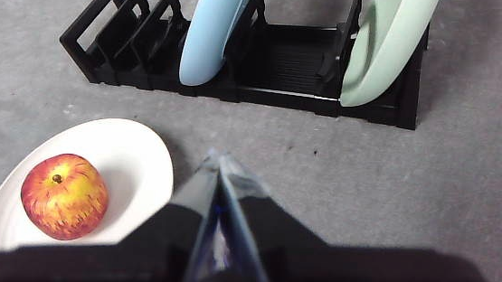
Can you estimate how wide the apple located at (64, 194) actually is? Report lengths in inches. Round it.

3 inches

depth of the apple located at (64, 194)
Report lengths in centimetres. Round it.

35 centimetres

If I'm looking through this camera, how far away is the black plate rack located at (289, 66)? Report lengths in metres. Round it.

0.46 metres

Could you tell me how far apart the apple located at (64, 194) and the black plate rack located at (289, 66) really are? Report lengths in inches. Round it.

11 inches

